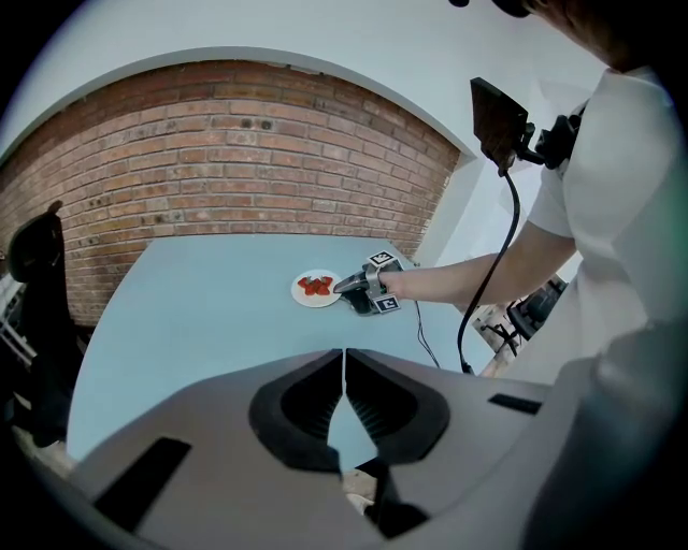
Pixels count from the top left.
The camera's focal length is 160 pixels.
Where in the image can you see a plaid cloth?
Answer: Not visible.
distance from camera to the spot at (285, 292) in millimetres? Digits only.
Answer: 435
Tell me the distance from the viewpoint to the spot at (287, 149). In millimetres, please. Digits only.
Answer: 483
